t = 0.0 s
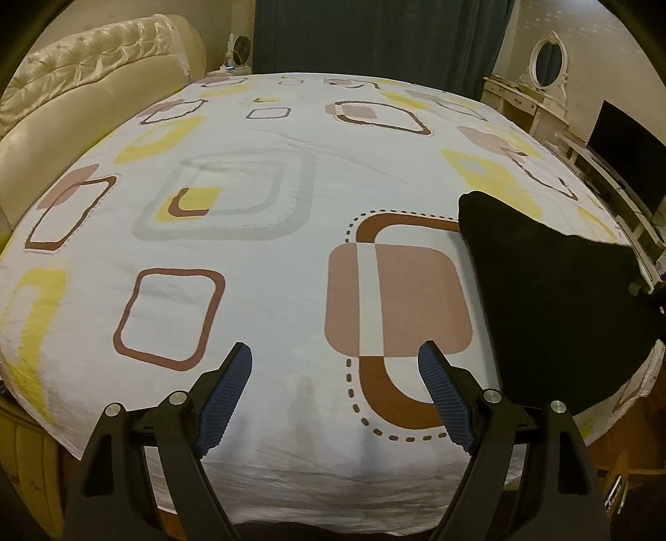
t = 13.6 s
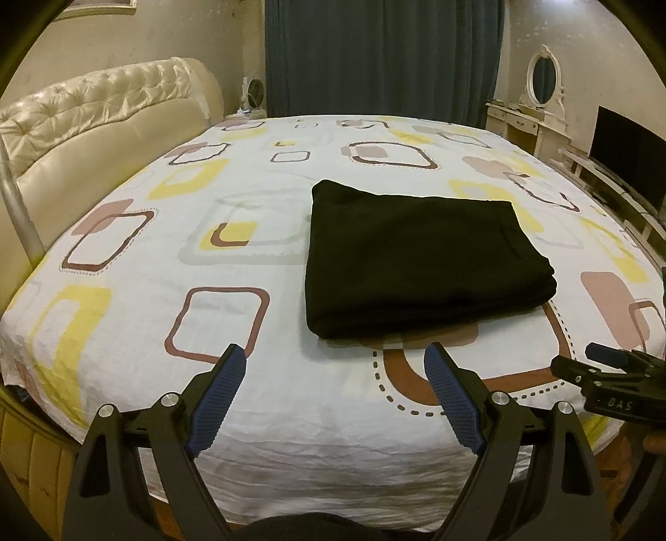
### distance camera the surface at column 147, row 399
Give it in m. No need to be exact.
0.17 meters

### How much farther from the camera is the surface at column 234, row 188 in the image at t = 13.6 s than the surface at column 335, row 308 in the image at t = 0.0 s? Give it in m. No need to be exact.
0.30 meters

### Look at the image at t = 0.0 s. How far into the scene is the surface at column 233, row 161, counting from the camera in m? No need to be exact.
0.36 meters

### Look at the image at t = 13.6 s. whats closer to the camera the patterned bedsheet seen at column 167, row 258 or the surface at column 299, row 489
The surface at column 299, row 489

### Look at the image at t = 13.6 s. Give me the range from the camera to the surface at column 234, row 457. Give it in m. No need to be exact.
0.15 meters

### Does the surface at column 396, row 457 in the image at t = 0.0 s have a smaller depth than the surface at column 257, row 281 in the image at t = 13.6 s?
Yes

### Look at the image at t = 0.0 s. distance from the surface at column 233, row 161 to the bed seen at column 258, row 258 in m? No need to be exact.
0.23 meters

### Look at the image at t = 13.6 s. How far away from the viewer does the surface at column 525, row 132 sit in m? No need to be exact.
1.64 meters

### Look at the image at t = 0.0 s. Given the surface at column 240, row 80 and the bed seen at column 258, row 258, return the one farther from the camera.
The surface at column 240, row 80

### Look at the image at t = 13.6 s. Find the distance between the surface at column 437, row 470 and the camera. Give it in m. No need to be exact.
0.14 meters

